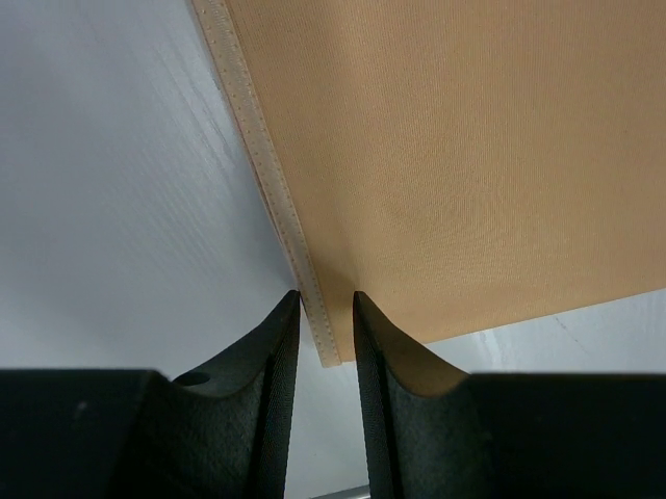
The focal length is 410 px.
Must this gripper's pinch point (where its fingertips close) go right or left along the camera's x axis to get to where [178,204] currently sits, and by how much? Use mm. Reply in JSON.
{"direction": "left", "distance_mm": 48}

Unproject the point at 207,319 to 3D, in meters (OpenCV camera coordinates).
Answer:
(-0.051, 0.026, 0.162)

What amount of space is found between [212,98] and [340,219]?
5.5cm

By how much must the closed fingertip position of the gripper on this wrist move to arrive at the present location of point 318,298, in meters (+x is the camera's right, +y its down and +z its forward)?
(-0.003, -0.001, 0.009)

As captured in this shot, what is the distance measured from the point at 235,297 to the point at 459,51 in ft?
0.372

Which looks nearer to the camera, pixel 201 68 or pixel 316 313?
pixel 201 68

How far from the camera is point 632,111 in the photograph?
0.415 feet

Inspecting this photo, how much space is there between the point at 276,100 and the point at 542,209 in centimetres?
10.0

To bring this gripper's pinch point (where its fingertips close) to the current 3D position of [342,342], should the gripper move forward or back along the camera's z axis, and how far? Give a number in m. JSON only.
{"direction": "forward", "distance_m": 0.024}

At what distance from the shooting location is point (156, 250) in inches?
5.56

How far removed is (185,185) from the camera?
0.421 feet

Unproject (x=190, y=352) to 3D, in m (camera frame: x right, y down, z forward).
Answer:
(-0.061, 0.042, 0.172)

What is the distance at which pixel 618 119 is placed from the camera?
127mm

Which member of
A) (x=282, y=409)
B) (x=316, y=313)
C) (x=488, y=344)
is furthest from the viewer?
(x=488, y=344)

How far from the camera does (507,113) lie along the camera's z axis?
0.124 metres

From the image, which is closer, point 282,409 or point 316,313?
point 282,409

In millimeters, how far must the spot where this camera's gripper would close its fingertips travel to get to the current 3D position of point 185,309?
56

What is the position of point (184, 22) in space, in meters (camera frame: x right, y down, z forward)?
(-0.038, -0.060, 0.102)

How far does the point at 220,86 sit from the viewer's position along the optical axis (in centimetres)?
11.2

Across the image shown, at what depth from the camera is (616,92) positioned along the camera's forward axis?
4.83 inches

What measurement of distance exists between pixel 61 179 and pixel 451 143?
0.122 m

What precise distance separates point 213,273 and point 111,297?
0.041 metres

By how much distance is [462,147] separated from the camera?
0.422 ft

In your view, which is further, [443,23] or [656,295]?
[656,295]

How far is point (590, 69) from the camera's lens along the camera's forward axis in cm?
11.8

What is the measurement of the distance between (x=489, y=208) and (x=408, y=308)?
51 millimetres

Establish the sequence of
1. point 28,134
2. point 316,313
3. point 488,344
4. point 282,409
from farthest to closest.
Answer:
point 488,344 → point 316,313 → point 28,134 → point 282,409
